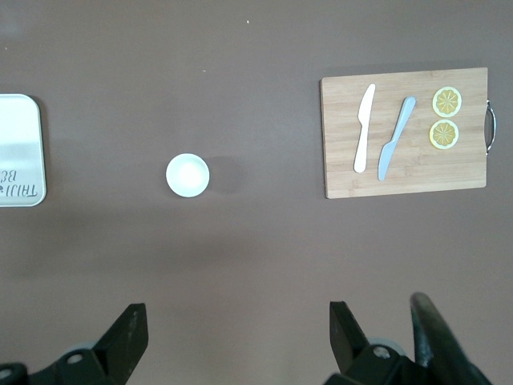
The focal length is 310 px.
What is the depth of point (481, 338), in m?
0.677
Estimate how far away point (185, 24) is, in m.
0.600
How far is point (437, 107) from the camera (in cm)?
61.5
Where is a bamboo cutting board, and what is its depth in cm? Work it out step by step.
Pixel: (421, 168)
Edge pixels: (323, 137), (483, 128)
Span in pixels = √((483 − 323)² + (137 − 128)²) = 160 px
Actual span ≈ 32.7 cm
Distance from the camera = focal length × actual span / span in pixels = 310 × 32.7 / 160 = 63.4 cm
